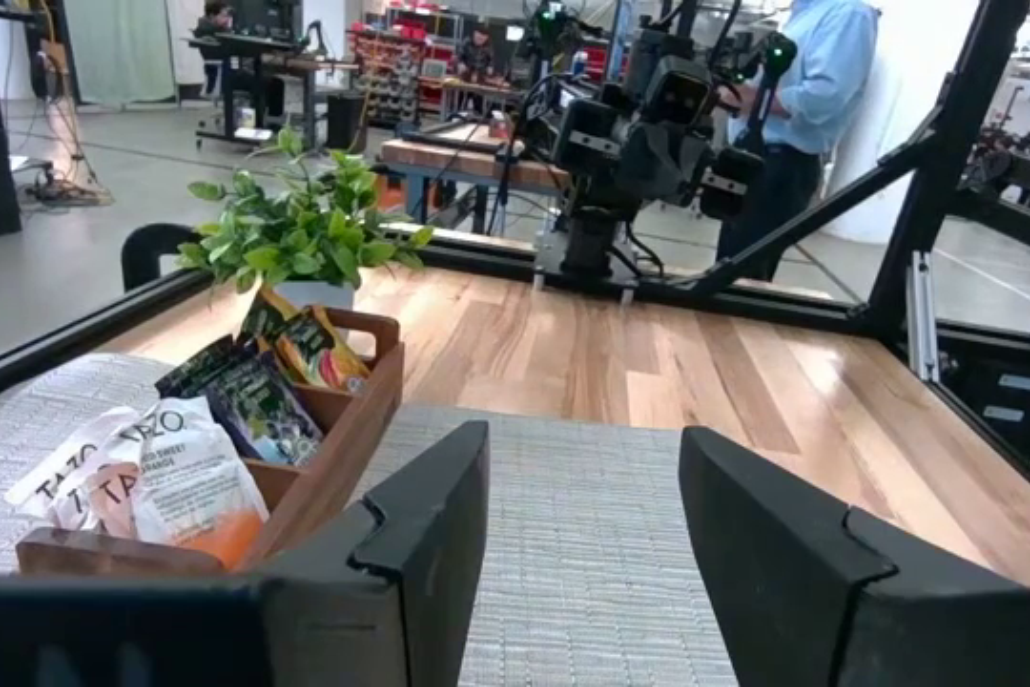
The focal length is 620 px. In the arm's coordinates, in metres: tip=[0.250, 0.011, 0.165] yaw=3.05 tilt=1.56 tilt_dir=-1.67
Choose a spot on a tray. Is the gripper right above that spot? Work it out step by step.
Tray: at (340, 449)
Where the gripper would land: below the picture
Offset right in the picture ≈ -0.101 m
Offset up in the picture ≈ 0.190 m
Picture right, in the arm's axes = (cos(yaw), sin(yaw)) = (cos(3.05), sin(3.05)) = (-0.996, 0.091)
Picture up, in the arm's axes = (-sin(yaw), cos(yaw)) = (-0.091, -0.996)
Move = offset right × picture right + offset up × picture up = -0.101 × (-0.996, 0.091) + 0.190 × (-0.091, -0.996) = (0.083, -0.198) m
Goal = tip + move = (0.250, 0.011) + (0.083, -0.198) = (0.333, -0.187) m
Length of the move = √(0.083² + (-0.198)²) = 0.215 m
Lined up (within 0.02 m)? 0.215 ≥ 0.02, so no
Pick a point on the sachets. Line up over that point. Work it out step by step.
Sachets: at (195, 449)
Where the gripper would land: below the picture
Offset right in the picture ≈ -0.145 m
Offset up in the picture ≈ 0.132 m
Picture right, in the arm's axes = (cos(yaw), sin(yaw)) = (cos(3.05), sin(3.05)) = (-0.996, 0.091)
Picture up, in the arm's axes = (-sin(yaw), cos(yaw)) = (-0.091, -0.996)
Move = offset right × picture right + offset up × picture up = -0.145 × (-0.996, 0.091) + 0.132 × (-0.091, -0.996) = (0.132, -0.145) m
Goal = tip + move = (0.250, 0.011) + (0.132, -0.145) = (0.382, -0.134) m
Length of the move = √(0.132² + (-0.145)²) = 0.196 m
Lined up before moving (within 0.02 m)? 0.196 ≥ 0.02, so no
